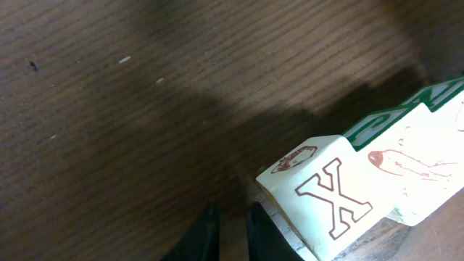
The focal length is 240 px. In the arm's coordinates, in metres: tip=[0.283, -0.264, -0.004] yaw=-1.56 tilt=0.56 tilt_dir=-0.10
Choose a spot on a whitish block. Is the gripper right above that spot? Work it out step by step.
Whitish block: pixel (324, 191)
Where the gripper would land: (230, 211)
Gap right in the image ≈ 0.026 m
Gap up in the image ≈ 0.013 m
Image right, in the arm's axes = (cos(yaw), sin(yaw)) = (cos(-1.56), sin(-1.56)) = (0.011, -1.000)
Image up, in the arm's axes = (-sin(yaw), cos(yaw)) = (1.000, 0.011)
Move = gap right × image right + gap up × image up = 0.026 × (0.011, -1.000) + 0.013 × (1.000, 0.011) = (0.013, -0.026) m
Goal = tip + move = (0.283, -0.264) + (0.013, -0.026) = (0.296, -0.290) m
Distance to move = √(0.013² + (-0.026)²) = 0.029 m
Lined up (within 0.02 m)? 0.029 ≥ 0.02, so no
